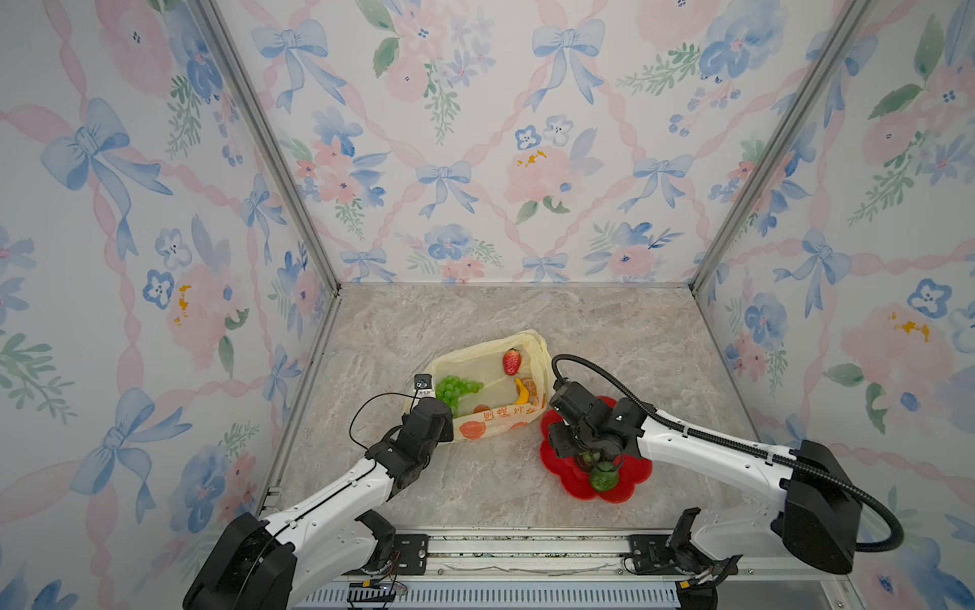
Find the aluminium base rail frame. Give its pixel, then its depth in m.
(454, 568), 0.743 m
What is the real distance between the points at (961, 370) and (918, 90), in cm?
44.8
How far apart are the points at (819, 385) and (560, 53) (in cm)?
88.3
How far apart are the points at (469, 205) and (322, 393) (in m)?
0.639
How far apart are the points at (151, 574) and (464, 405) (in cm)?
62.0
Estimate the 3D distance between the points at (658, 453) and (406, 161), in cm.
84.8
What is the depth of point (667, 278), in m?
1.261
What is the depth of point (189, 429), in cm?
66.6
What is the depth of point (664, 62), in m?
0.794
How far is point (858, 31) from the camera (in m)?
0.713
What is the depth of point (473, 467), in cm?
86.9
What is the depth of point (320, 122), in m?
0.871
